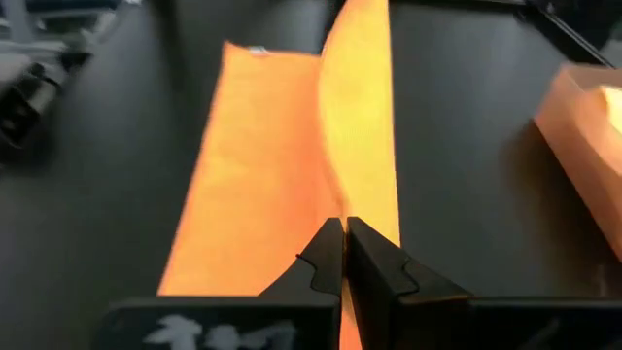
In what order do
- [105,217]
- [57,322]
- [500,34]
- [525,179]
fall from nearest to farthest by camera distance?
[57,322], [105,217], [525,179], [500,34]

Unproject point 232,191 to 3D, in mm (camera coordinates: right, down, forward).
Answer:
(-69, 13, 272)

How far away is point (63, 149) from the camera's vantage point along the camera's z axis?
28.3 centimetres

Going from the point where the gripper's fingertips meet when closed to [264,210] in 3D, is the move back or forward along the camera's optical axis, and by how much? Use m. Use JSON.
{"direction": "forward", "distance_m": 0.153}

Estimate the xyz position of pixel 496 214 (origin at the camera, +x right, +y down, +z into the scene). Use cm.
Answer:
(17.0, 3.5, 29.0)

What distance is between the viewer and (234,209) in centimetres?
26.0

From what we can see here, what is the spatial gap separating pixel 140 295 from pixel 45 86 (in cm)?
25.7

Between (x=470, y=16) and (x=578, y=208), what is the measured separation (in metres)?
0.44

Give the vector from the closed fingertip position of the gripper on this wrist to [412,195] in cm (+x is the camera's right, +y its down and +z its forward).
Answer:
(8.3, 0.0, 18.4)

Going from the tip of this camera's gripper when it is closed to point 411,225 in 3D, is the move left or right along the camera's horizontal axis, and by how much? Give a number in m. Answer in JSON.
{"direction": "right", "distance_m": 0.075}

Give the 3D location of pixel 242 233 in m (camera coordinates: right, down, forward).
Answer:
(-0.055, 0.045, 0.247)

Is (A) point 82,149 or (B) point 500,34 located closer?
(A) point 82,149

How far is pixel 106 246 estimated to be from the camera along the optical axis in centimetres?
23.1

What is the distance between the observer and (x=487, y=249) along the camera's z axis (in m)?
0.27

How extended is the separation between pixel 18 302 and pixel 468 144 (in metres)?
0.41

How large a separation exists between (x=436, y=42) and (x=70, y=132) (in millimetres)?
508

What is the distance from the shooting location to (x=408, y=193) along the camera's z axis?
11.59 inches

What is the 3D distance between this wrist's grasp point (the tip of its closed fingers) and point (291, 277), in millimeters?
47

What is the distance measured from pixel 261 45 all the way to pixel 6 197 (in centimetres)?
32.5

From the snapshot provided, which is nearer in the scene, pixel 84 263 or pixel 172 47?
pixel 84 263

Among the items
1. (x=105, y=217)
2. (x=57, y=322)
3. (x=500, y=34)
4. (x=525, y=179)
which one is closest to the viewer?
(x=57, y=322)

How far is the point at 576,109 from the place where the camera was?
1.063ft

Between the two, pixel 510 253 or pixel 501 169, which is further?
pixel 501 169

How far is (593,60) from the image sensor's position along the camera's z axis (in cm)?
49.7

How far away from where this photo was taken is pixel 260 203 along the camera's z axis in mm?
266

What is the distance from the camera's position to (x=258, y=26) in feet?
1.55

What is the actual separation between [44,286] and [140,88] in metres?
0.22
